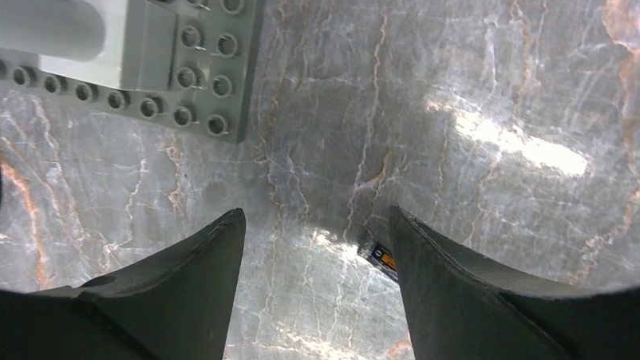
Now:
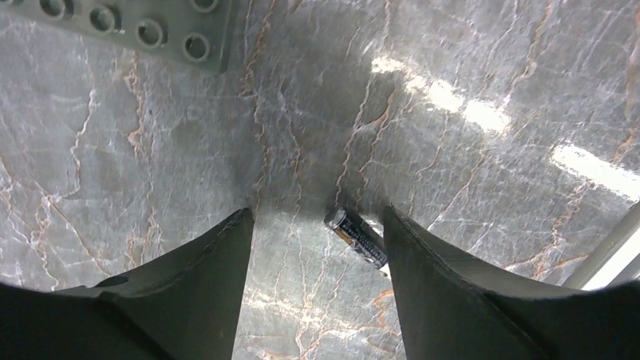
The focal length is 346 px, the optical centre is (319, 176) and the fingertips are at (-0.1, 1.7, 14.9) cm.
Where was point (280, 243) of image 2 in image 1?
[295, 291]
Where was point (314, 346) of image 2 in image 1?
out of view
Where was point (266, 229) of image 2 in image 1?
[282, 277]
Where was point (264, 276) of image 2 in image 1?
[282, 322]
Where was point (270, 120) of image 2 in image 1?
[281, 181]
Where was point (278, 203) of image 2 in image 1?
[291, 254]
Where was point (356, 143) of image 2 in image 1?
[357, 199]
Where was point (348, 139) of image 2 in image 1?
[350, 195]
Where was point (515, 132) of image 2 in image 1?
[512, 186]
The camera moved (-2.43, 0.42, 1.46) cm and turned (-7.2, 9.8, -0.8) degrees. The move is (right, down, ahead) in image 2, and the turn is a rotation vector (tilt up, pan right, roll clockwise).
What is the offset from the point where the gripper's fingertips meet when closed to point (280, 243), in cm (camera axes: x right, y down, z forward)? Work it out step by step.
In image 1: (295, 291)
Lens distortion: small
With the camera's turn undone = (295, 291) rotated by (7.2, -9.8, 0.8) degrees = (235, 246)
Parallax in x = 235 − 280 = -45 px
Pixels from centre = 235 − 319 = -84 px
Depth = (focal length × move right − pixels from centre × move ahead) ÷ parallax = (346 × (-2.43) − (-84) × 1.46) ÷ (-45) = (-840.78 − (-122.64)) ÷ (-45) = -718.14 ÷ (-45) = 16.0 cm
Right of the camera = (x − centre x) × depth ÷ focal length = (280 − 319) × 16.0 ÷ 346 = -1.8 cm
Down from the camera = (y − centre y) × depth ÷ focal length = (243 − 176) × 16.0 ÷ 346 = 3.1 cm
From the fingertips = (right, down, depth) − fingertips = (-1.8, 3.1, 16.0) − (-0.1, 1.7, 14.9) = (-1.7, 1.4, 1.1) cm
Between the fingers? maybe
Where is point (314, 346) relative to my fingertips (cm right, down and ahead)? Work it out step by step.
In image 1: out of view, so can't triangulate
Depth ≈ 18.4 cm
Right of the camera = (x − centre x) × depth ÷ focal length = (314 − 319) × 18.4 ÷ 346 = -0.3 cm
Down from the camera = (y − centre y) × depth ÷ focal length = (346 − 176) × 18.4 ÷ 346 = 9.0 cm
From the fingertips = (right, down, depth) − fingertips = (-0.3, 9.0, 18.4) − (-0.1, 1.7, 14.9) = (-0.2, 7.3, 3.5) cm
Between the fingers? no
